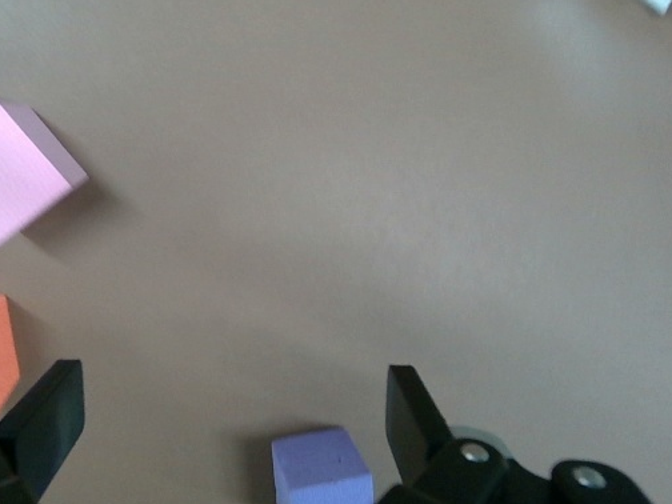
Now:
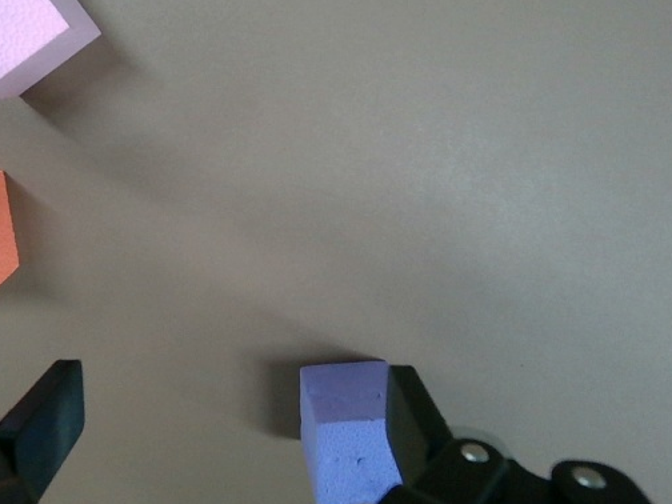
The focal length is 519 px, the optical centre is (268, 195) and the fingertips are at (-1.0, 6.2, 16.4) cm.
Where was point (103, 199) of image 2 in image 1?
[92, 311]
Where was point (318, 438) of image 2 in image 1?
[291, 502]
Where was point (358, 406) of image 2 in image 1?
[323, 470]
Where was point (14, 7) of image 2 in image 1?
[23, 171]
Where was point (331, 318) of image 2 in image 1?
[295, 394]
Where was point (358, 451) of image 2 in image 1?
out of view
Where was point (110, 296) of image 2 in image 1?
[101, 394]
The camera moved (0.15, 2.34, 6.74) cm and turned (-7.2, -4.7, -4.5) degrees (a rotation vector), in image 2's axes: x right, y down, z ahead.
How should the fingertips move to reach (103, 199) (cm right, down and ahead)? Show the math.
Match in image 1: (92, 311)
Lens distortion: small
Corrected for the turn = (92, 311) rotated by (7.2, 4.7, 4.5) degrees = (135, 230)
Parallax in x = 135 - 103 = 32 px
Pixels from centre = 135 - 268 = -133 px
Depth = (focal length × move right - pixels from centre × move ahead) / parallax = (519 × 0.15 - (-133) × 6.74) / 32 = (77.85 - (-896.42)) / 32 = 974.27 / 32 = 30.4 cm
Right of the camera = (x - centre x) × depth / focal length = (103 - 268) × 30.4 / 519 = -9.7 cm
Down from the camera = (y - centre y) × depth / focal length = (199 - 195) × 30.4 / 519 = 0.2 cm
Offset = (right, down, depth) - fingertips = (-9.7, 0.2, 30.4) - (-1.0, 6.2, 16.4) = (-8.7, -6.0, 14.0) cm
Would the fingertips close on that exact spot? no
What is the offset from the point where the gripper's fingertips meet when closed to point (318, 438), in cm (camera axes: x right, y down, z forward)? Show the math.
Match in image 1: (291, 502)
Lens distortion: small, but there's too little parallax to triangulate reliably
Depth by eye ≈ 28.6 cm
Right of the camera = (x - centre x) × depth / focal length = (318 - 268) × 28.6 / 519 = 2.8 cm
Down from the camera = (y - centre y) × depth / focal length = (438 - 195) × 28.6 / 519 = 13.4 cm
Offset = (right, down, depth) - fingertips = (2.8, 13.4, 28.6) - (-1.0, 6.2, 16.4) = (3.8, 7.2, 12.2) cm
Would the fingertips close on that exact spot? no
